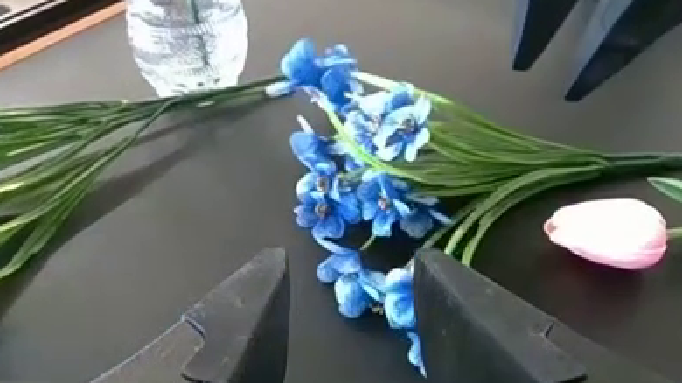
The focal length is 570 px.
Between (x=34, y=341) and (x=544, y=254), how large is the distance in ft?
0.760

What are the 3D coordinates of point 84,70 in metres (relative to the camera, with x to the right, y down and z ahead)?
(-0.184, -0.087, 0.394)

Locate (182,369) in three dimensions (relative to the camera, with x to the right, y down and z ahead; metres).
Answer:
(-0.017, 0.019, 0.061)

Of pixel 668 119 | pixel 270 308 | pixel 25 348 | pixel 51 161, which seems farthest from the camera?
pixel 668 119

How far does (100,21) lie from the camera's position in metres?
0.454

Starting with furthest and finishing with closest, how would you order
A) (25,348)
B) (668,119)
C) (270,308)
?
(668,119)
(25,348)
(270,308)

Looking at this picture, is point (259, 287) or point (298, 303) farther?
point (298, 303)

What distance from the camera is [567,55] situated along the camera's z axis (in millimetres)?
414

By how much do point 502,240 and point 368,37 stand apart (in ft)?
0.704

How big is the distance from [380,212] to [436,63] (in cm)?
18.7

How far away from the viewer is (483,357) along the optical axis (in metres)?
0.076

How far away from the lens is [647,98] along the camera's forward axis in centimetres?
37.3

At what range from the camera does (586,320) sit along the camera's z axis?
24.6 cm

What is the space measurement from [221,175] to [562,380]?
0.880 ft

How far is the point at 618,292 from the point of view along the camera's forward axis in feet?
0.844

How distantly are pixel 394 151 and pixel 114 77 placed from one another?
0.788ft

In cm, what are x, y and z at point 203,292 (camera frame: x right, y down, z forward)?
(-6.2, 4.6, 25.3)

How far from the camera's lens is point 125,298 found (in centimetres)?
25.0

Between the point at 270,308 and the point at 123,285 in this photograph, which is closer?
the point at 270,308

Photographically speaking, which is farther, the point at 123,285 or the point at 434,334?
the point at 123,285

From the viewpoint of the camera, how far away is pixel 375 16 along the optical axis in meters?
0.459

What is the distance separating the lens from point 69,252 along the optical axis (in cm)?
26.9

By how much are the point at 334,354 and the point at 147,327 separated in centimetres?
8.1
